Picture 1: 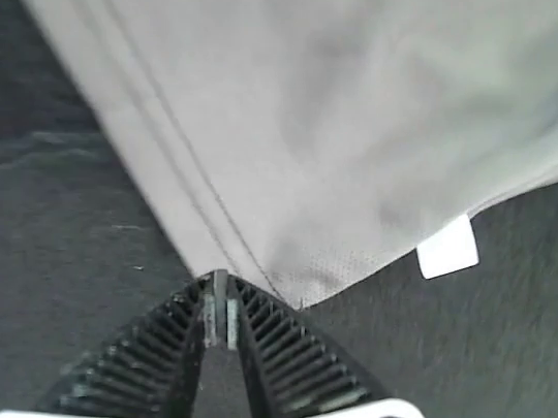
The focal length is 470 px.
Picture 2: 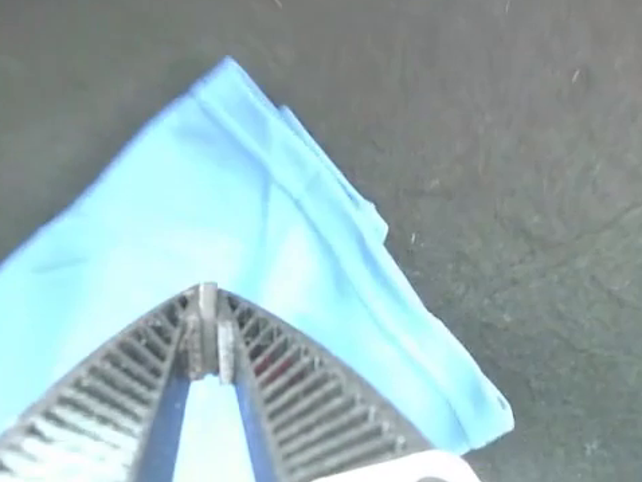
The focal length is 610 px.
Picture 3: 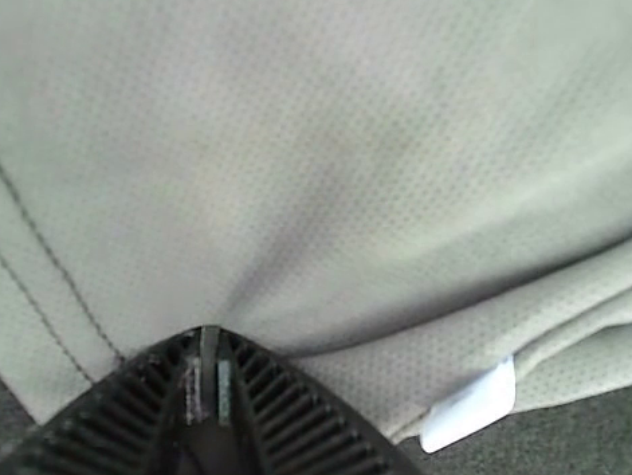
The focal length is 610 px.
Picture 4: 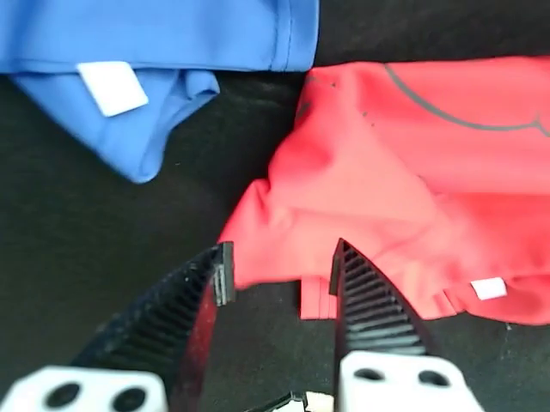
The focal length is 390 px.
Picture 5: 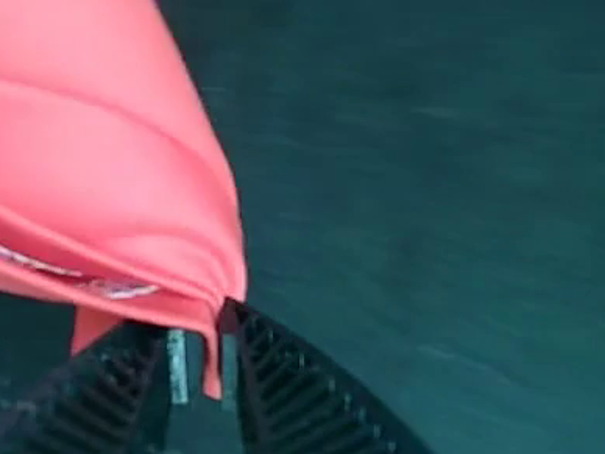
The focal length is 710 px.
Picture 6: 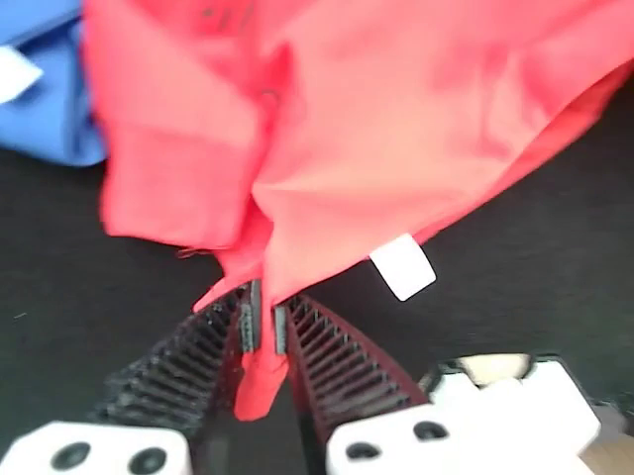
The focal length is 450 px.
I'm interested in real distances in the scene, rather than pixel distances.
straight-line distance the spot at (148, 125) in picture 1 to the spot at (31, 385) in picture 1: 121mm.
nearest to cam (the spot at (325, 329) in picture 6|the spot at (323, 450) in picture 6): The spot at (323, 450) in picture 6.
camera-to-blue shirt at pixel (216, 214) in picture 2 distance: 220mm.
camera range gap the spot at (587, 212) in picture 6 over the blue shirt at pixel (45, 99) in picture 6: 35mm.
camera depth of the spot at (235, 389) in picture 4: 244mm.
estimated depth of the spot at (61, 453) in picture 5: 89mm.
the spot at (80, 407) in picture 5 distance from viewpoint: 98mm.
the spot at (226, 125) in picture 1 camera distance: 161mm.
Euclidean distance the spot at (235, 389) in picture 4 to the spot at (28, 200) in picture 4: 161mm.
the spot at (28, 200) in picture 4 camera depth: 186mm.
